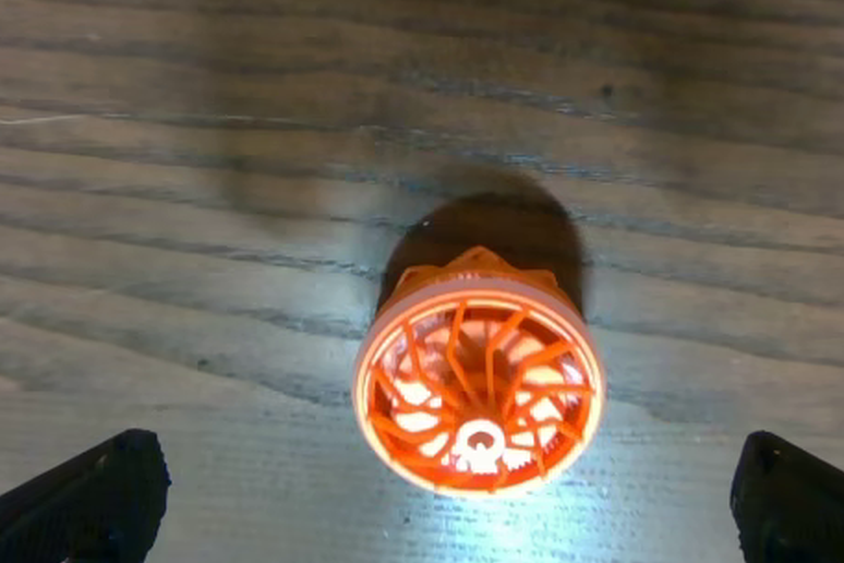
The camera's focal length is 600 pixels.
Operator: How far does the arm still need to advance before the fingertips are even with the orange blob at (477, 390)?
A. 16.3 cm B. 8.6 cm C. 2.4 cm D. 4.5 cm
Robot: C.
